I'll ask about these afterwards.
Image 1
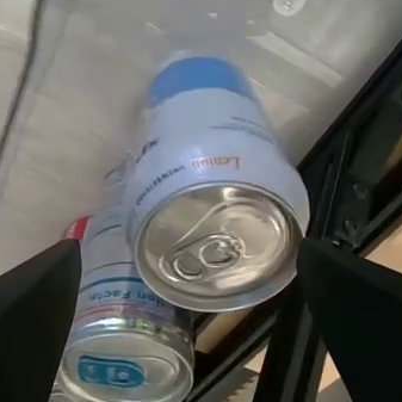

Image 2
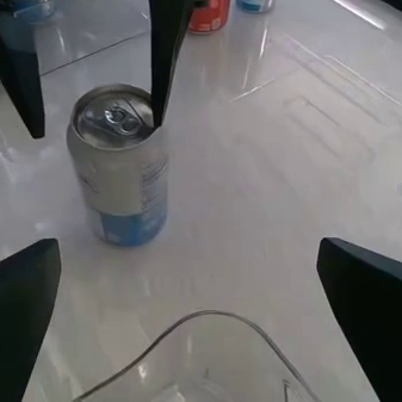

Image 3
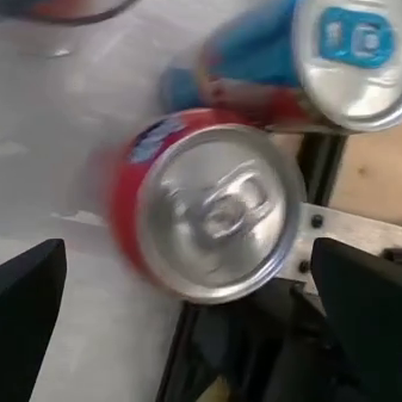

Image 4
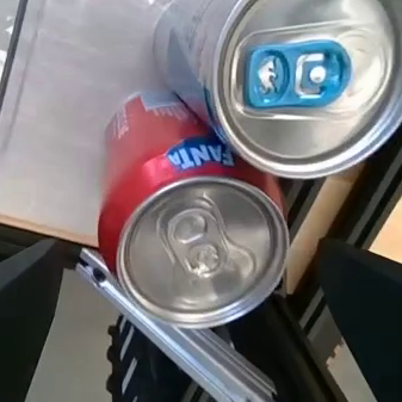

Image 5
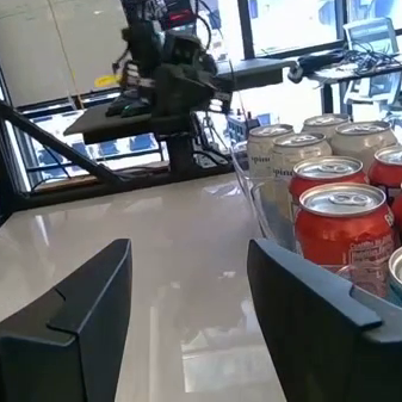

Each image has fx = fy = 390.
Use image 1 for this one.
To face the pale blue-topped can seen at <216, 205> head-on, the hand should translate 0.3 inches to the right and 0.4 inches up.
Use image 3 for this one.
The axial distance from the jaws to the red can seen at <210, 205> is 0.8 inches.
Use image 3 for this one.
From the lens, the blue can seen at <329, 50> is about 4.6 inches away.
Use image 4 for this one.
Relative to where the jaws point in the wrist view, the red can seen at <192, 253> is 0.3 inches down.
